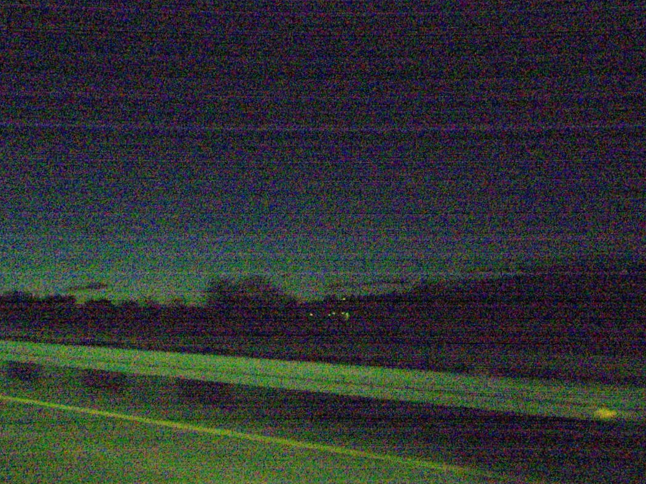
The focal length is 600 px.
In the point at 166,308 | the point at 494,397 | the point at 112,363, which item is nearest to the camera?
the point at 112,363

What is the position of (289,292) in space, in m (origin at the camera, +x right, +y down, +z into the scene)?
(-2.72, 3.99, 48.16)

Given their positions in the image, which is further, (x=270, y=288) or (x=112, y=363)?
(x=270, y=288)

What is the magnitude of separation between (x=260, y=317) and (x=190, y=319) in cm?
650

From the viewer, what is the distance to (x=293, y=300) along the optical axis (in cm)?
4818

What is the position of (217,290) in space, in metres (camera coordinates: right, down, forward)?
(-7.92, 3.59, 45.13)

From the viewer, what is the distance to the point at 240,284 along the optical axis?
4562 cm

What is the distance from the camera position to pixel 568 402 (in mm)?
54584

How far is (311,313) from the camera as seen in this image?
48868 millimetres

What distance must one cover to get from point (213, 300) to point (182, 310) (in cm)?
799

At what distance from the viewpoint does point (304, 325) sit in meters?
47.8

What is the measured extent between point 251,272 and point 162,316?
9.49 m

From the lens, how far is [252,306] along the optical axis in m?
44.4

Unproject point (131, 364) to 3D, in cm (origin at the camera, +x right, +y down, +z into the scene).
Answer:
(-257, 159, 806)

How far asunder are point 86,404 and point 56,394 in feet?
3.61

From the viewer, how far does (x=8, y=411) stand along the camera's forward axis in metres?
7.30

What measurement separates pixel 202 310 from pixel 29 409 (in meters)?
33.6

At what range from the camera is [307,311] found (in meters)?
48.9

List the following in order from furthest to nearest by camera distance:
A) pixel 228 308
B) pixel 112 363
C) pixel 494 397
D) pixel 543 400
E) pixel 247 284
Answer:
pixel 494 397 > pixel 543 400 > pixel 247 284 > pixel 228 308 > pixel 112 363

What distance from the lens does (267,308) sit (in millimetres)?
42047

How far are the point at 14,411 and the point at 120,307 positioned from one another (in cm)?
2948

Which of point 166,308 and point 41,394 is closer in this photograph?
point 41,394

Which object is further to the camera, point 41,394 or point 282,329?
point 282,329
